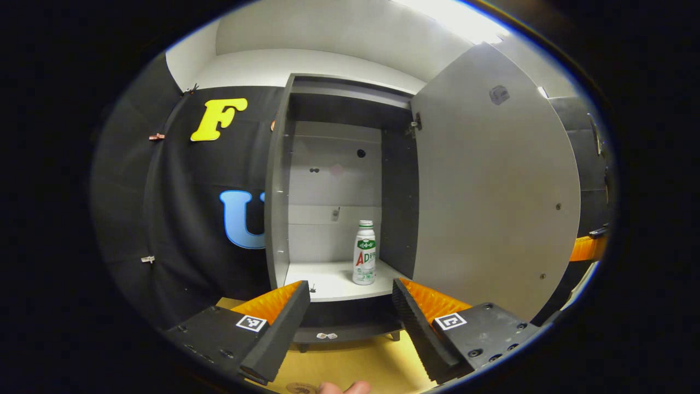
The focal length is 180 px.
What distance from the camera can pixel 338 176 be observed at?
0.670 m

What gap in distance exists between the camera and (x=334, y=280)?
0.465 m

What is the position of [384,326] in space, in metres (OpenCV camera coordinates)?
(0.115, 0.471, 0.413)

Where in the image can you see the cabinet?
(280, 186)

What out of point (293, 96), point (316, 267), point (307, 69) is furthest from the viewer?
point (307, 69)

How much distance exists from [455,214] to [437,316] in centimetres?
29.0

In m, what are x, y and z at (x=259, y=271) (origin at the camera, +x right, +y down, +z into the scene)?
(-0.426, 0.397, 0.692)

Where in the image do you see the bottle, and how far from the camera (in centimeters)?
[365,253], 44.1 centimeters

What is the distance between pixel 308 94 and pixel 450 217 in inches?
19.74

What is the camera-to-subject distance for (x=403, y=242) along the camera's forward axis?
50.8cm

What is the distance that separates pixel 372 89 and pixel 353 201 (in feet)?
1.538

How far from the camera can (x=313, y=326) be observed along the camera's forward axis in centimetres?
41.1

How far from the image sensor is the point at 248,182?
72.7cm

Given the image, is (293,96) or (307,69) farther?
(307,69)

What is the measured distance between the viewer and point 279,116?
334 millimetres

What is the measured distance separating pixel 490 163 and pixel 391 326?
1.901ft

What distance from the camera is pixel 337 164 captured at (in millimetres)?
671

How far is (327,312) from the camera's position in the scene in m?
0.508

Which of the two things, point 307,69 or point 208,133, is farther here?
point 307,69
